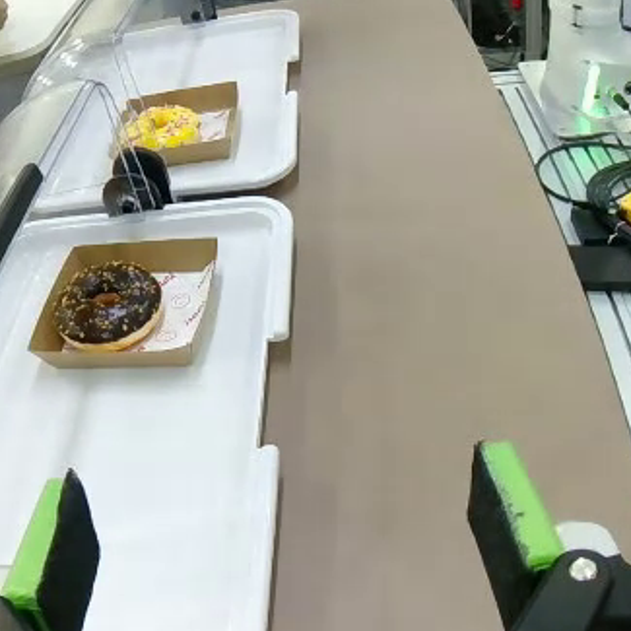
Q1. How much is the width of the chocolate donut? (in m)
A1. 0.092 meters

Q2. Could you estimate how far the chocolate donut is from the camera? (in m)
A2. 0.572 meters

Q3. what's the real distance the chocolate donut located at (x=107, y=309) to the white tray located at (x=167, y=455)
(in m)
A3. 0.141 meters

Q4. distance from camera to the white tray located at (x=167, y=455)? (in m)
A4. 0.487 meters

